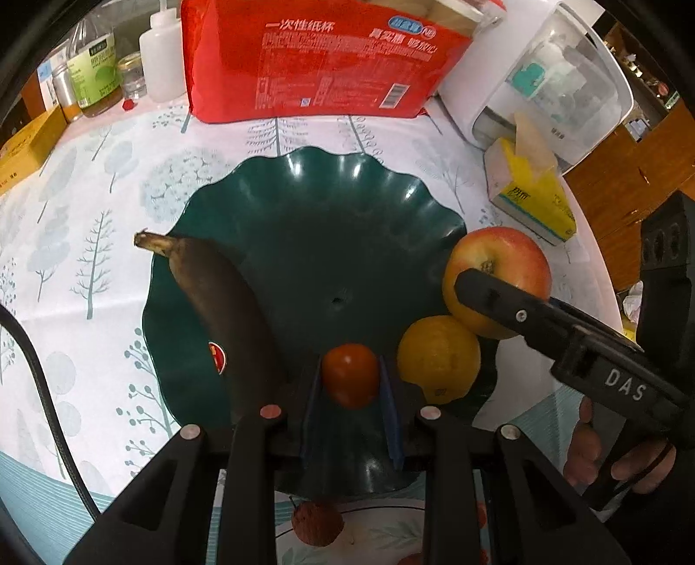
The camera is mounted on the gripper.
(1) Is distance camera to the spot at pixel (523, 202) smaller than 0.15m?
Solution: no
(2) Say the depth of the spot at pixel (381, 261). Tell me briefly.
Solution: I'd say 0.192m.
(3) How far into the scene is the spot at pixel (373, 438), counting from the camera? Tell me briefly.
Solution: 0.148m.
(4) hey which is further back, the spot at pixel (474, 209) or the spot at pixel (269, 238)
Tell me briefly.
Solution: That's the spot at pixel (474, 209).
